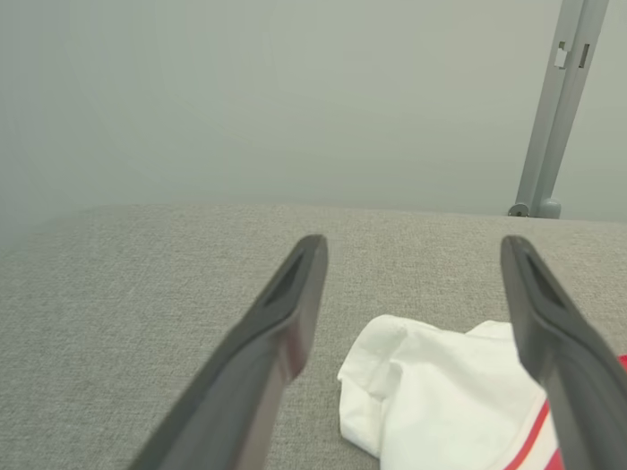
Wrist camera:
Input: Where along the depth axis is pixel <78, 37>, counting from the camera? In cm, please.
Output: 65.8
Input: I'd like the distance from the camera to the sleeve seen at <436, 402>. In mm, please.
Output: 195
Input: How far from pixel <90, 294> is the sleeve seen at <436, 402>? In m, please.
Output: 0.241
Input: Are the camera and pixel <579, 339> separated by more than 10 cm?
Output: No.
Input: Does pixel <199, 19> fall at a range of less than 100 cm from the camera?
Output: Yes.
